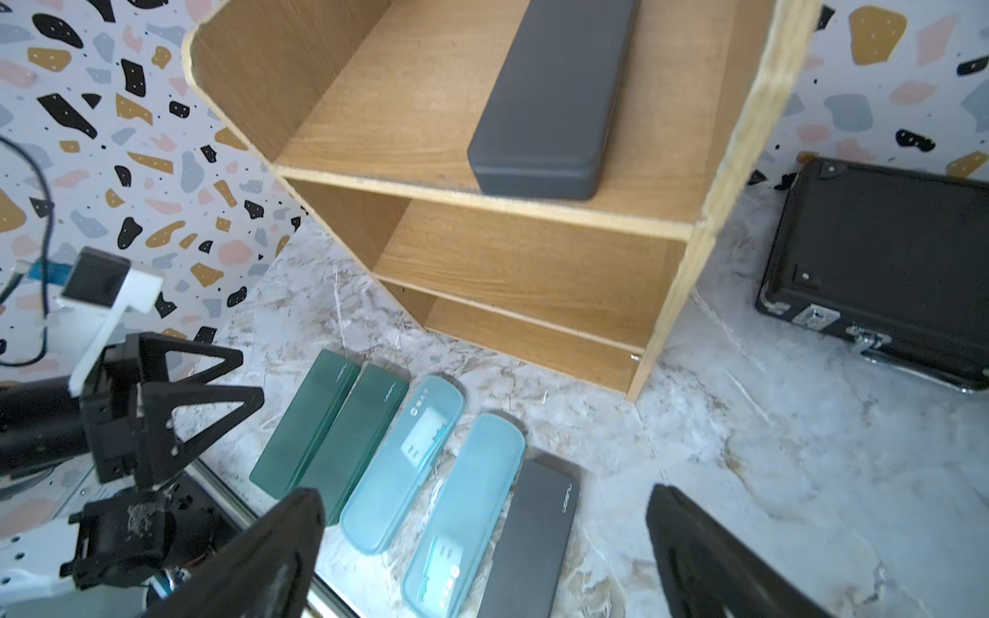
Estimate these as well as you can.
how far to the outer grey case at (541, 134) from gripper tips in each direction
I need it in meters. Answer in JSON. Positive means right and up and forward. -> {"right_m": 0.026, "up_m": 0.083, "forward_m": 0.132}
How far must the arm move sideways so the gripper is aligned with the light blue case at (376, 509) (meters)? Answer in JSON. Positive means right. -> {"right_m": -0.144}
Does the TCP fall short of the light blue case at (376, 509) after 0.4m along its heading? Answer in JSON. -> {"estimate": false}
